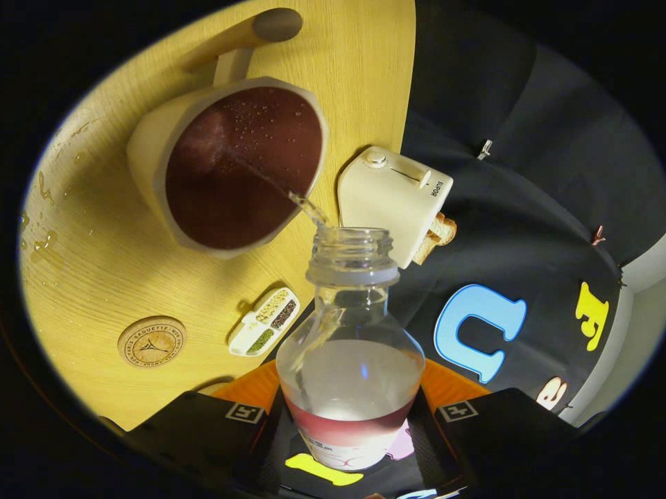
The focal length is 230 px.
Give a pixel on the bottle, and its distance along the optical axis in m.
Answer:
(351, 360), 0.076 m

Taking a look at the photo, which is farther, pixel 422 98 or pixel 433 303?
pixel 422 98

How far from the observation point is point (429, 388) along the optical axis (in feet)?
0.268

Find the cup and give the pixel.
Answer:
(236,163)

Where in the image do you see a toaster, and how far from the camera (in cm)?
[392,198], 32.1 cm

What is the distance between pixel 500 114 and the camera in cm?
53.8

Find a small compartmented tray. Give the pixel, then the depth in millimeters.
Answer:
(265, 323), 349 millimeters

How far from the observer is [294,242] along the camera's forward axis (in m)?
0.359

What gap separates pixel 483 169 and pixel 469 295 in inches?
24.99

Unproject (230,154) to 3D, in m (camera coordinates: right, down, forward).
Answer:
(-0.077, -0.081, 0.143)

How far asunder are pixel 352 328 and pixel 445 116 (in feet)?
3.330

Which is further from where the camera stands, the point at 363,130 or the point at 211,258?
the point at 363,130

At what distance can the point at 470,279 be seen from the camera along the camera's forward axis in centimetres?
60.6

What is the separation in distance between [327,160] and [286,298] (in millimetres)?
266

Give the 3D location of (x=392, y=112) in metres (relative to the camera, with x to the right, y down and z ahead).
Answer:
(0.114, -0.328, 0.378)

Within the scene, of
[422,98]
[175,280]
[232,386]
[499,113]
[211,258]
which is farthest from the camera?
[422,98]

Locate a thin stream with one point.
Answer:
(306, 204)

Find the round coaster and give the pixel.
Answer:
(151,342)

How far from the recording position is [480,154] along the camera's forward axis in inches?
29.26

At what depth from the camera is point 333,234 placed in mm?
85

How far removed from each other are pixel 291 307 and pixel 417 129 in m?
0.972

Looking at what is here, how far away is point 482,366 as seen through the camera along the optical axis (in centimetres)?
47.7

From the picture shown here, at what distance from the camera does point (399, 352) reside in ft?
0.270
